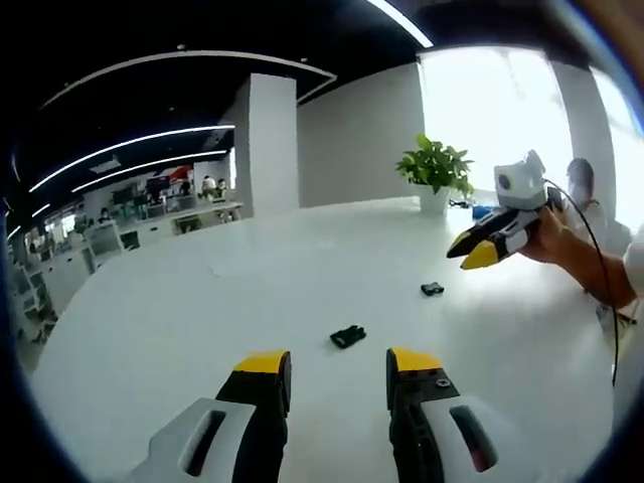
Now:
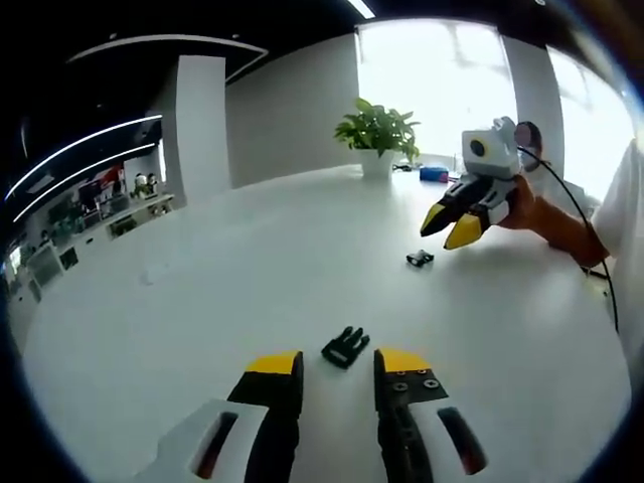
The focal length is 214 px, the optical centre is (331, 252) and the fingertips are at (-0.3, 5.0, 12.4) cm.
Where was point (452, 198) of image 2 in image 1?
[479, 227]
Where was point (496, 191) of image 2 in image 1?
[517, 221]
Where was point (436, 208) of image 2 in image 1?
[463, 235]
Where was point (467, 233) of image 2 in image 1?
[483, 257]
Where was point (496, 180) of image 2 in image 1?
[521, 212]
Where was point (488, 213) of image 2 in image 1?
[505, 241]
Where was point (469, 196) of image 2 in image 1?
[495, 226]
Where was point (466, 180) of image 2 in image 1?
[497, 212]
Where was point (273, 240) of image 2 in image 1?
[321, 258]
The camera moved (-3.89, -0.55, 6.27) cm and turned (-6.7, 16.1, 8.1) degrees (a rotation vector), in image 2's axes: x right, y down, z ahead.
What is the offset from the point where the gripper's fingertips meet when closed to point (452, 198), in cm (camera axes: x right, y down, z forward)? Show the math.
In image 1: (479, 227)
Lens distortion: too large to triangulate
Estimated depth ≈ 23.1 cm
Right of the camera ≈ 15.1 cm
Down from the camera ≈ -6.7 cm
From the fingertips = (right, down, depth) - fingertips = (15.1, -6.7, 23.1) - (-0.3, 5.0, 12.4) = (15.4, -11.7, 10.7) cm
If I closed now, would that point be between the fingertips? no
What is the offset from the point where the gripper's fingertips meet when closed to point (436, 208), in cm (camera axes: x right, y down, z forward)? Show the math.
In image 1: (463, 235)
Lens distortion: too large to triangulate
Estimated depth ≈ 23.5 cm
Right of the camera ≈ 12.8 cm
Down from the camera ≈ -5.3 cm
From the fingertips = (right, down, depth) - fingertips = (12.8, -5.3, 23.5) - (-0.3, 5.0, 12.4) = (13.1, -10.3, 11.1) cm
If I closed now, would that point be between the fingertips? no
